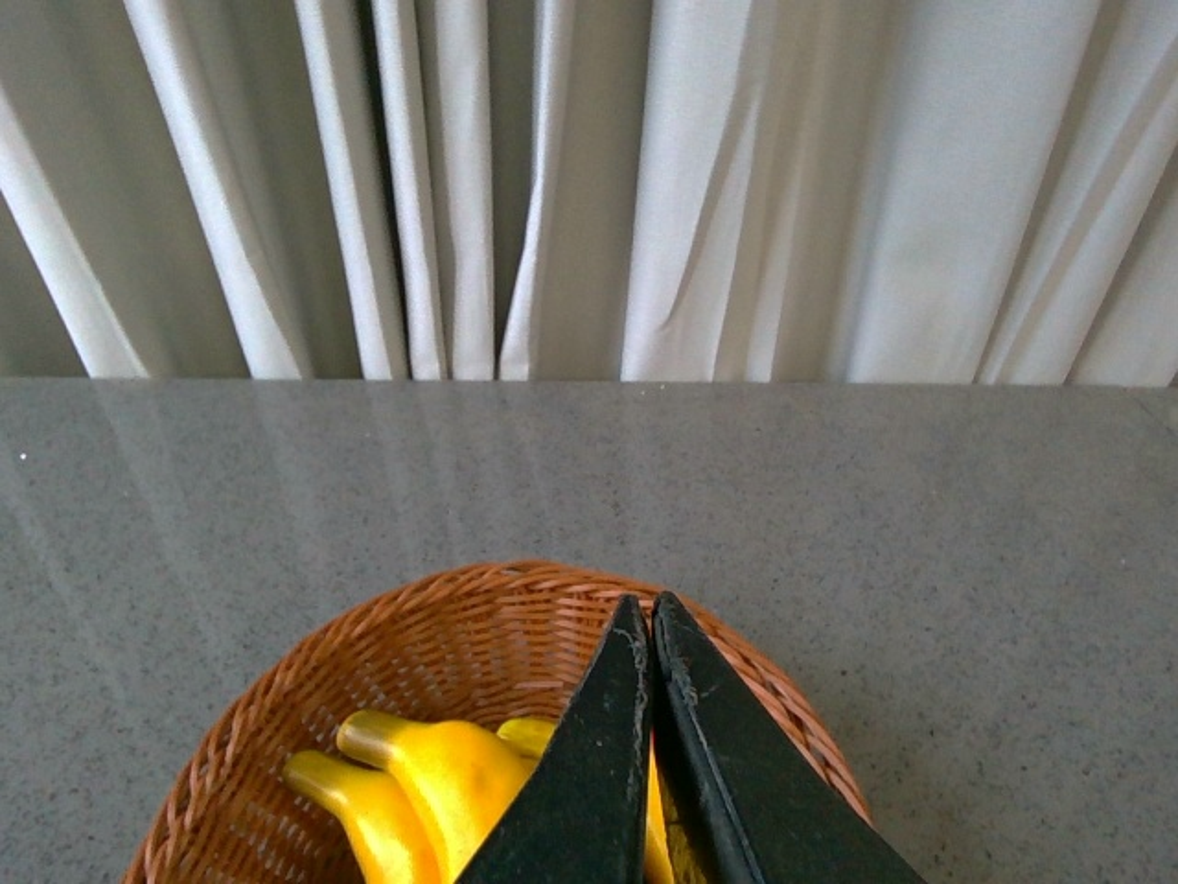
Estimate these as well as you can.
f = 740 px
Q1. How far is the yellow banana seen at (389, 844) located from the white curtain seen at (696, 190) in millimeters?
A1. 409 millimeters

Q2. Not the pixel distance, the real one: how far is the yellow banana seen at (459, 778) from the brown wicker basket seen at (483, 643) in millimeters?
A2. 96 millimeters

